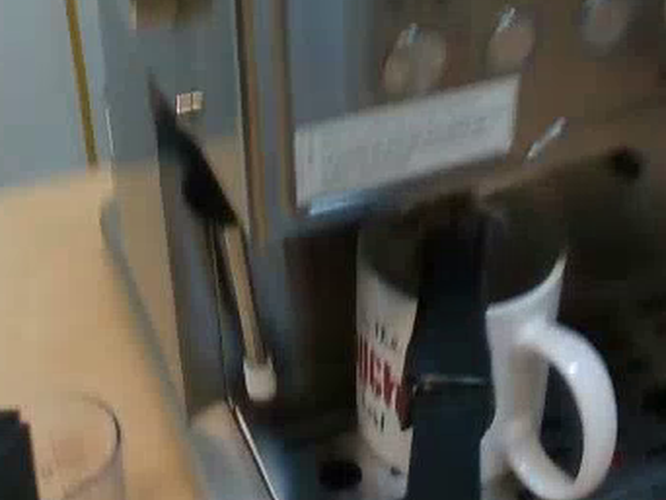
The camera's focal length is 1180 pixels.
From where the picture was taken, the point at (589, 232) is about 21.4 inches away.
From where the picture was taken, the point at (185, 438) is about 20.6 inches away.
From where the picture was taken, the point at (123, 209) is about 22.6 inches away.
